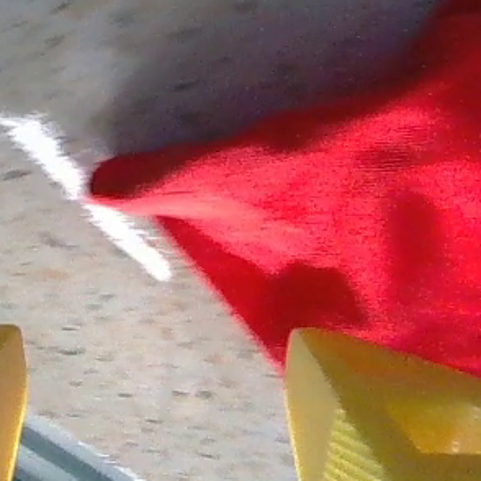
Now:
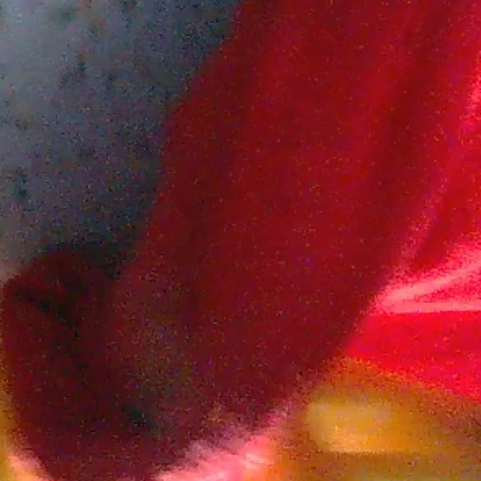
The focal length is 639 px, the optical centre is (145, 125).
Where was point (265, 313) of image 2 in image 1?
moved
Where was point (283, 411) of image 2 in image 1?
moved
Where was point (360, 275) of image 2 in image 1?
moved
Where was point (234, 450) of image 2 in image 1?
moved
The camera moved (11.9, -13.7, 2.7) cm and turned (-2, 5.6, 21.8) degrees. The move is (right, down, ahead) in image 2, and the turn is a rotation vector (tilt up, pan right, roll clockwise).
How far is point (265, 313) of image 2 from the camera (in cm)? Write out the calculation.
Match in image 1: it moved, so can't triangulate
Estimated depth ≈ 6.7 cm
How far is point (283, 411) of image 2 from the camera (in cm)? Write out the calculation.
Match in image 1: it moved, so can't triangulate
Estimated depth ≈ 6.5 cm
